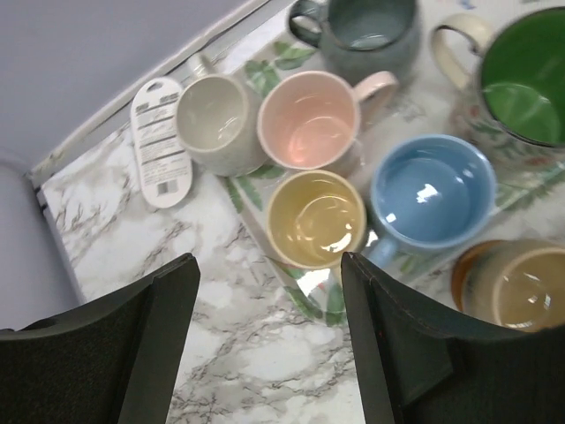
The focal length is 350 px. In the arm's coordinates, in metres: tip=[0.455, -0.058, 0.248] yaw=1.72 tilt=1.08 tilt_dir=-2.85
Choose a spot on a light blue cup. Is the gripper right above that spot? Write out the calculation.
Light blue cup: pixel (434, 185)
Spot straight below the gripper: (316, 269)
Gap right in the picture: about 0.105 m
Gap up in the picture: about 0.080 m
Picture right, in the arm's axes = (cos(yaw), sin(yaw)) = (cos(1.72), sin(1.72)) = (-0.149, 0.989)
Picture up, in the arm's axes = (-sin(yaw), cos(yaw)) = (-0.989, -0.149)
Move = gap right * picture right + gap up * picture up = 0.105 * (-0.149, 0.989) + 0.080 * (-0.989, -0.149) = (-0.095, 0.092) m
Target = tip + move = (0.455, -0.058) + (-0.095, 0.092) = (0.360, 0.034) m
Distance to move = sqrt((-0.095)^2 + 0.092^2) = 0.132 m
Lined up (within 0.02 m)? 0.132 >= 0.02, so no
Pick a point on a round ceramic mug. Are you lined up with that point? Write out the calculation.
Round ceramic mug: pixel (508, 112)
Spot straight below the gripper: (316, 269)
Gap right in the picture: about 0.179 m
Gap up in the picture: about 0.148 m
Picture right, in the arm's axes = (cos(yaw), sin(yaw)) = (cos(1.72), sin(1.72)) = (-0.149, 0.989)
Picture up, in the arm's axes = (-sin(yaw), cos(yaw)) = (-0.989, -0.149)
Move = gap right * picture right + gap up * picture up = 0.179 * (-0.149, 0.989) + 0.148 * (-0.989, -0.149) = (-0.173, 0.155) m
Target = tip + move = (0.455, -0.058) + (-0.173, 0.155) = (0.282, 0.097) m
Distance to move = sqrt((-0.173)^2 + 0.155^2) = 0.232 m
Lined up (within 0.02 m)? 0.232 >= 0.02, so no
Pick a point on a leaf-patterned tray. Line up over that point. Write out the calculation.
Leaf-patterned tray: pixel (418, 110)
Spot straight below the gripper: (316, 269)
Gap right in the picture: about 0.099 m
Gap up in the picture: about 0.164 m
Picture right, in the arm's axes = (cos(yaw), sin(yaw)) = (cos(1.72), sin(1.72)) = (-0.149, 0.989)
Picture up, in the arm's axes = (-sin(yaw), cos(yaw)) = (-0.989, -0.149)
Move = gap right * picture right + gap up * picture up = 0.099 * (-0.149, 0.989) + 0.164 * (-0.989, -0.149) = (-0.177, 0.073) m
Target = tip + move = (0.455, -0.058) + (-0.177, 0.073) = (0.278, 0.015) m
Distance to move = sqrt((-0.177)^2 + 0.073^2) = 0.191 m
Lined up to begin with (within 0.02 m)? 0.191 >= 0.02, so no
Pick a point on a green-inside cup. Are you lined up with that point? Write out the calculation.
Green-inside cup: pixel (523, 72)
Spot straight below the gripper: (316, 269)
Gap right in the picture: about 0.187 m
Gap up in the picture: about 0.176 m
Picture right, in the arm's axes = (cos(yaw), sin(yaw)) = (cos(1.72), sin(1.72)) = (-0.149, 0.989)
Picture up, in the arm's axes = (-sin(yaw), cos(yaw)) = (-0.989, -0.149)
Move = gap right * picture right + gap up * picture up = 0.187 * (-0.149, 0.989) + 0.176 * (-0.989, -0.149) = (-0.202, 0.159) m
Target = tip + move = (0.455, -0.058) + (-0.202, 0.159) = (0.253, 0.101) m
Distance to move = sqrt((-0.202)^2 + 0.159^2) = 0.257 m
Lined up (within 0.02 m)? 0.257 >= 0.02, so no
